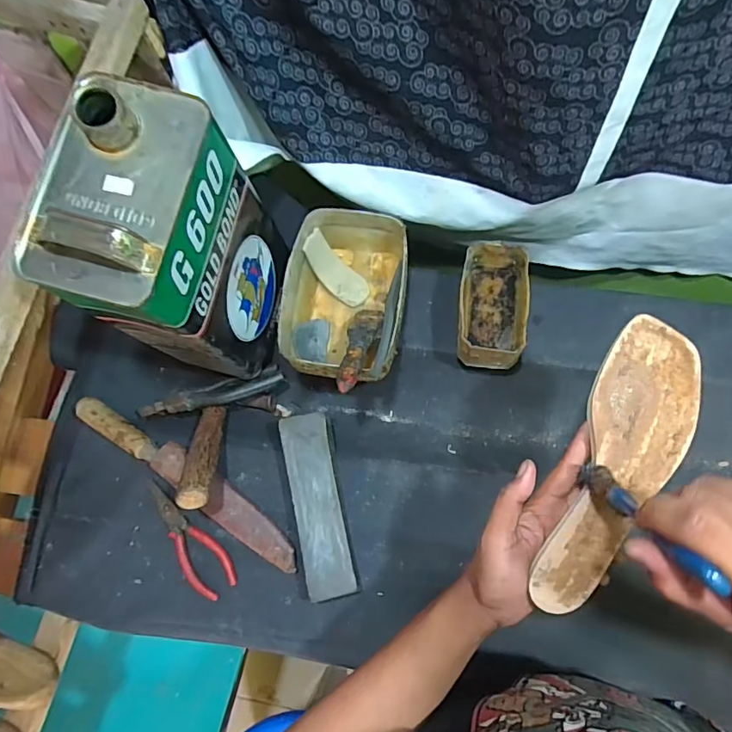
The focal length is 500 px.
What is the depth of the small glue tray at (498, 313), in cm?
55.0
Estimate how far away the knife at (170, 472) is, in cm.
54.5
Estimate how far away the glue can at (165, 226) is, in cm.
46.4
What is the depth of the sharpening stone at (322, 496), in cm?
54.0
